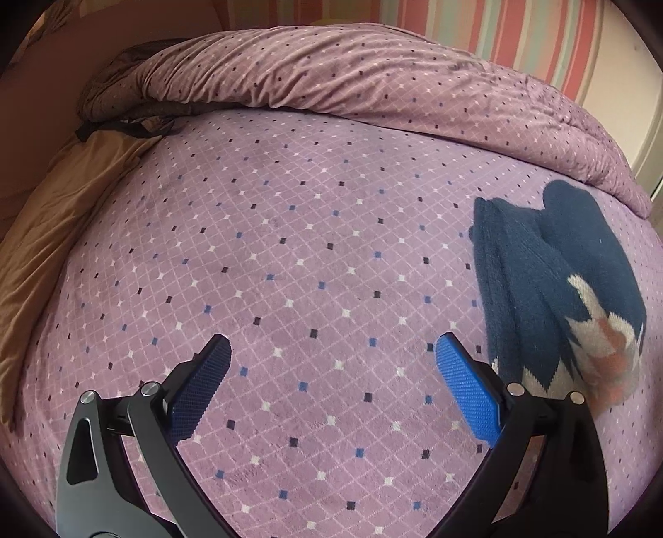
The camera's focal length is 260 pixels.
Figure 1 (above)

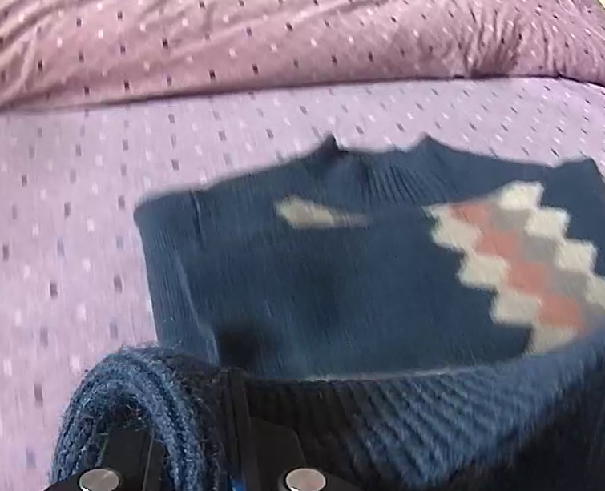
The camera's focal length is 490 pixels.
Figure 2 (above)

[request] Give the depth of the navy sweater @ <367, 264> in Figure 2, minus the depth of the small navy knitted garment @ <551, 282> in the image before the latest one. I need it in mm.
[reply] 170
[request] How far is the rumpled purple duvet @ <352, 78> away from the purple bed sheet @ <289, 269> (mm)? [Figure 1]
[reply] 376
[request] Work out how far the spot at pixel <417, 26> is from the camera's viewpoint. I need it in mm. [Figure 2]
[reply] 652
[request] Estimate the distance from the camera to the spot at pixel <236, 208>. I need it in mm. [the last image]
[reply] 368
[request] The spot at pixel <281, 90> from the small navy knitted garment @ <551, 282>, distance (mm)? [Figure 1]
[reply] 524
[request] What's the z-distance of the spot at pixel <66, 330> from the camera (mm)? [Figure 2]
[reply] 334
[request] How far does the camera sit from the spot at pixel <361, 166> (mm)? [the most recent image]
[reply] 477
